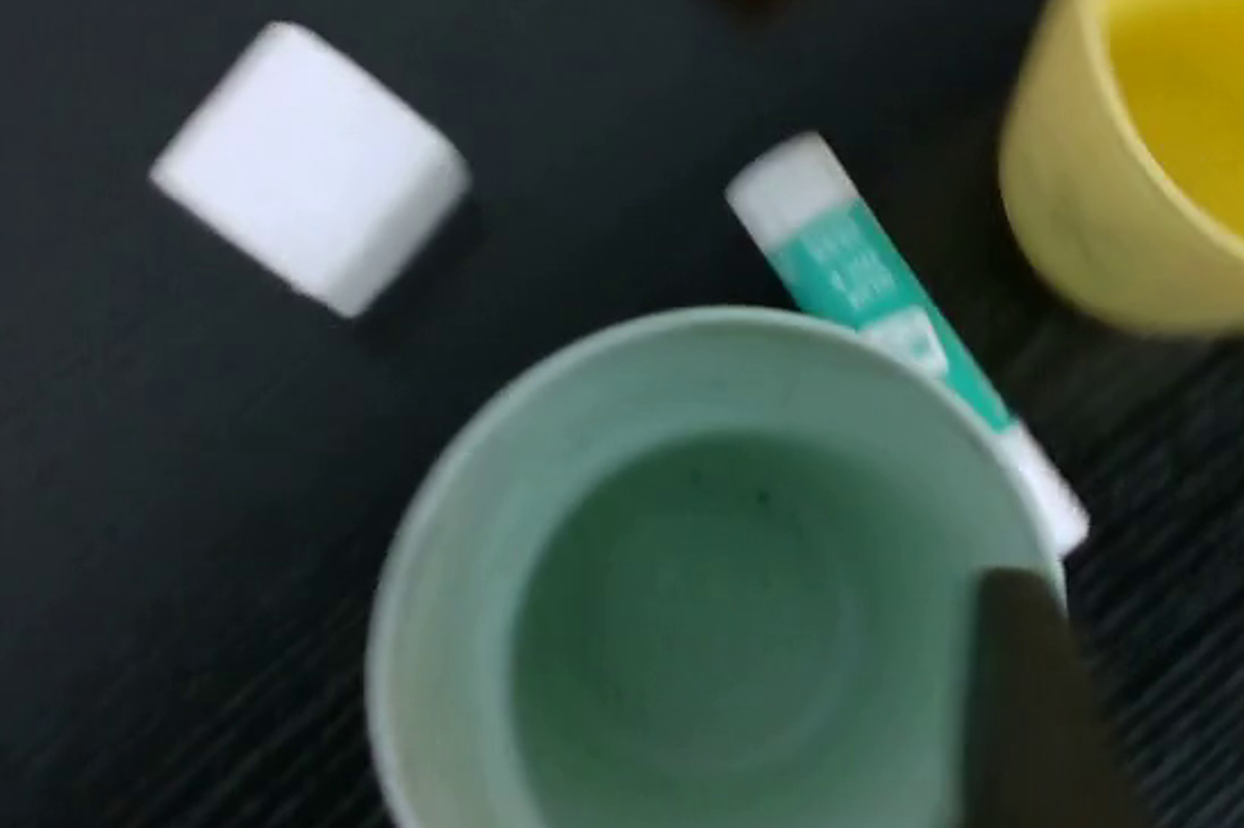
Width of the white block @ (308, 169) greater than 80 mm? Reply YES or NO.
NO
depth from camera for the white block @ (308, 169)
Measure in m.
That's 0.236 m.
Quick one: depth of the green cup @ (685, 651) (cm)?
It's about 22.2 cm away.
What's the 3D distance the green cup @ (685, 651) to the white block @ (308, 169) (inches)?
My estimate is 4.1 in.
